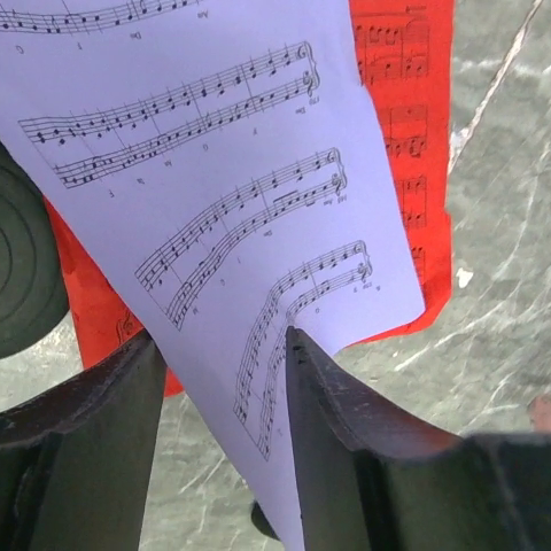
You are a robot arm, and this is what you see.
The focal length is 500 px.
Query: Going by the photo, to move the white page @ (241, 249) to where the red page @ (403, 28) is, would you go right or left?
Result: right
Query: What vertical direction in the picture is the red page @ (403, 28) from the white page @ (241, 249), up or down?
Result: up
